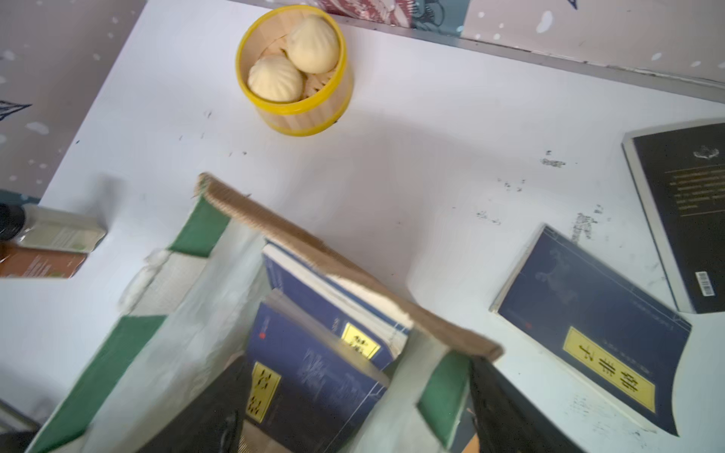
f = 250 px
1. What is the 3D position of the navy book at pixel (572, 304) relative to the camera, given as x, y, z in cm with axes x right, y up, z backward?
(25.9, -9.2, -31.0)
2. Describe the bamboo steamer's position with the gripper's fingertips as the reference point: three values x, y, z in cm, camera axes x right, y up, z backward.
(-7.9, 19.4, -27.2)
